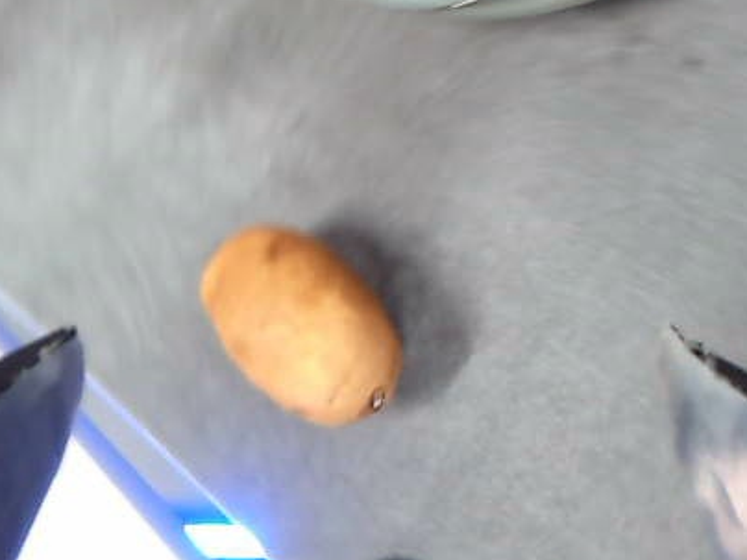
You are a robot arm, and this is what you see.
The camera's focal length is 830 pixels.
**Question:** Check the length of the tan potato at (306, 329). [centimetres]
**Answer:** 9 centimetres

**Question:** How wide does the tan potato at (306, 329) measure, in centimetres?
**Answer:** 6 centimetres

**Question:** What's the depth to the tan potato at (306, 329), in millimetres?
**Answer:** 309 millimetres

